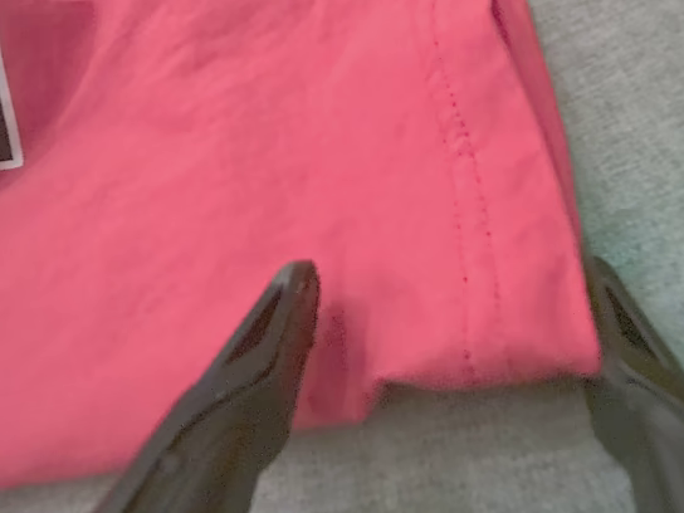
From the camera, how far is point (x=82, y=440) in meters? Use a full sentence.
From the lens, point (x=82, y=440) is about 0.126 meters away.
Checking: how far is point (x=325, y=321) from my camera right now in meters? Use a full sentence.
The image puts point (x=325, y=321) at a depth of 0.110 meters.
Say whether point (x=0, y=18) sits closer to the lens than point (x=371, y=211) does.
No
